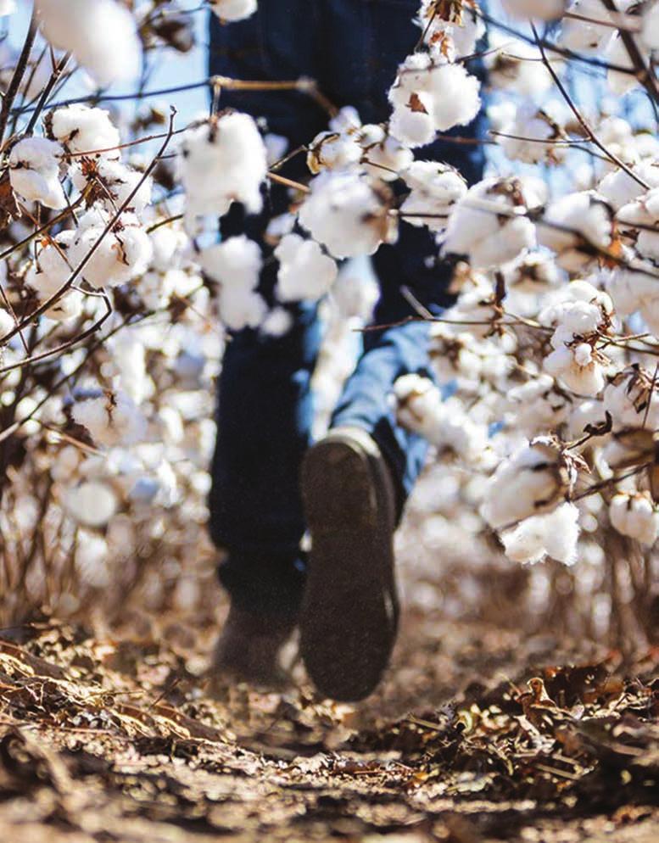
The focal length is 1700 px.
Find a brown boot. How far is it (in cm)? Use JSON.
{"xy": [349, 565], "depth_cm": 171.4}
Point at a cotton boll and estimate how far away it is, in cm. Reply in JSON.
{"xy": [578, 337], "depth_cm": 143.1}
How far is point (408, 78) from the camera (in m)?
1.444
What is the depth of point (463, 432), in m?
1.986
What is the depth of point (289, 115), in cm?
187.5
